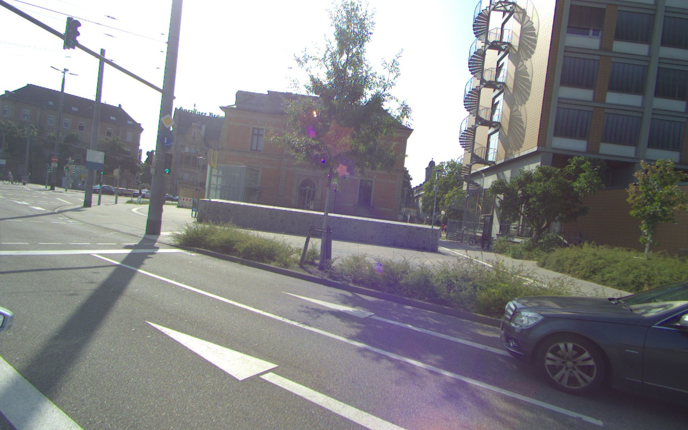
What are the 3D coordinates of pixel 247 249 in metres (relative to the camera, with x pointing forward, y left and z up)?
(10.27, 2.84, -0.70)

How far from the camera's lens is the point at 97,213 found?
66.8ft

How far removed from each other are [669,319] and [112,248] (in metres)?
11.5

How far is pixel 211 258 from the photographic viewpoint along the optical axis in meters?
10.3

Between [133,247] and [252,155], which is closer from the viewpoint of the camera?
[133,247]

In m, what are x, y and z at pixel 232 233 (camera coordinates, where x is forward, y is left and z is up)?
(11.06, 3.55, -0.27)

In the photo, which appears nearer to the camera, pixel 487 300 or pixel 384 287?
pixel 487 300

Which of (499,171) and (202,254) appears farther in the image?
(499,171)

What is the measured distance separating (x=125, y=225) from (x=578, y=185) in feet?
79.9

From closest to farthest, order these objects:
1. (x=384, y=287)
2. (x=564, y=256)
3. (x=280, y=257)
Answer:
(x=384, y=287), (x=280, y=257), (x=564, y=256)

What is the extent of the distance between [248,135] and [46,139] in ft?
211

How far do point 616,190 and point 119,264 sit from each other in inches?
1088

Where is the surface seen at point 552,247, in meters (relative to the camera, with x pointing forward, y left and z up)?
(22.31, -13.04, -1.36)

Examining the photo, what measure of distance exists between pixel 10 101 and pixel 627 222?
99251 mm

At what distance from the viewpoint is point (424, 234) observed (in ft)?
63.5

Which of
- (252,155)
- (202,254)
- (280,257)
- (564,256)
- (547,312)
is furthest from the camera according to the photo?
(252,155)

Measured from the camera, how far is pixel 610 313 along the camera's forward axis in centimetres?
379

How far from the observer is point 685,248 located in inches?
732

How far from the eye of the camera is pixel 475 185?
3337 cm

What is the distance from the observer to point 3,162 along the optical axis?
59111 mm

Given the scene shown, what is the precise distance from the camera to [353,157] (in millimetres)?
8789

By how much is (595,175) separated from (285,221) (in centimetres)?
1788

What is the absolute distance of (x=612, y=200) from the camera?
2341 cm
